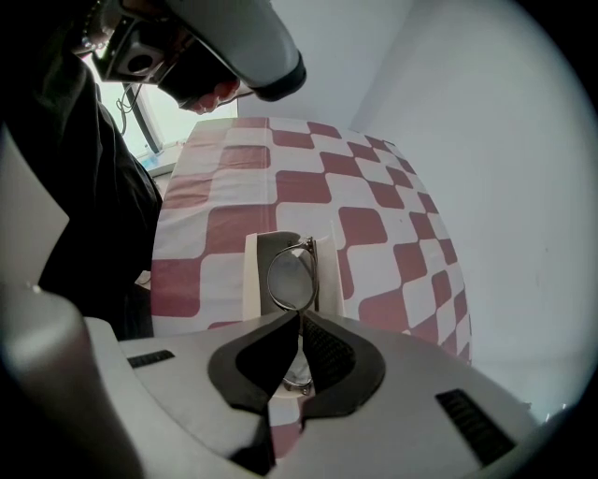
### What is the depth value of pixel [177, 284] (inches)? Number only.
4.9

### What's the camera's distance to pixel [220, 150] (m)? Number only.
0.207

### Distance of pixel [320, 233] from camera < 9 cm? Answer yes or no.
No

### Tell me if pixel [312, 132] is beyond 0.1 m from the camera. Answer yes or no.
Yes

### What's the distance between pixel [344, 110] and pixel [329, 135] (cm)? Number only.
121.4

